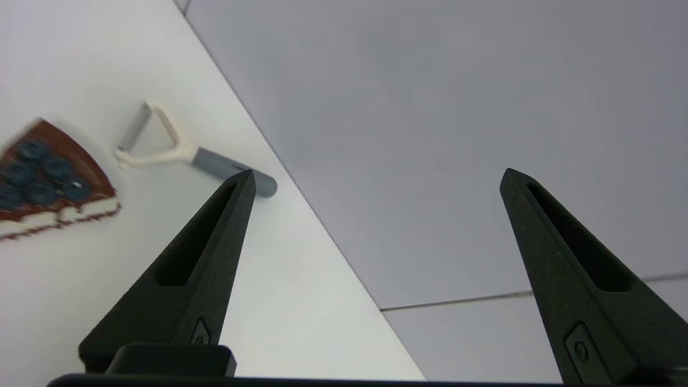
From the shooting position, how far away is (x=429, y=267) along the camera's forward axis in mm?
327

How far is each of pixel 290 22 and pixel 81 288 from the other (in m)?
0.27

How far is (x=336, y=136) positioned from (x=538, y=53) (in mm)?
177

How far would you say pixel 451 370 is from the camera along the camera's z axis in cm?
37.2

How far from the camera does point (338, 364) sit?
37.0cm

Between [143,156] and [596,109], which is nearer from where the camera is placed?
[596,109]

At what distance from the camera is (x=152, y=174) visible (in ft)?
1.06

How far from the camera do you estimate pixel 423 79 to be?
24.8 cm

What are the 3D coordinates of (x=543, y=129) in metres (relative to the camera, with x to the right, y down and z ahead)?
(0.123, -0.041, 0.215)

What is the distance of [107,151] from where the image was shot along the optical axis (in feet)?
1.00

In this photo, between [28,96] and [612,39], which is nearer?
[612,39]

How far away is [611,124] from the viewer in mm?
191

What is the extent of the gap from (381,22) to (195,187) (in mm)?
231

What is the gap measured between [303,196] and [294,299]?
0.382 ft

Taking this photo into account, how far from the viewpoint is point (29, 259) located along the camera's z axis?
0.25 m

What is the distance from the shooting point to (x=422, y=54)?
9.48 inches

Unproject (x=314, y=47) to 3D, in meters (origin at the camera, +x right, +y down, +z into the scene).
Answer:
(-0.026, -0.127, 0.296)

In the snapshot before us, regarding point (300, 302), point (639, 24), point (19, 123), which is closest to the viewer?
point (639, 24)

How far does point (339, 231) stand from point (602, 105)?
0.866 feet

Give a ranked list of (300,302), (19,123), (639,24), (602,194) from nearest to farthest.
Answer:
(639,24) < (602,194) < (19,123) < (300,302)

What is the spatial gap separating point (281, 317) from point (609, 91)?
31.9 centimetres

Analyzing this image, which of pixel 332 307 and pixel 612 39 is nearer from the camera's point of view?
pixel 612 39

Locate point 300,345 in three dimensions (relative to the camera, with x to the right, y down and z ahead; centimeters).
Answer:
(-4.5, 15.2, 35.1)
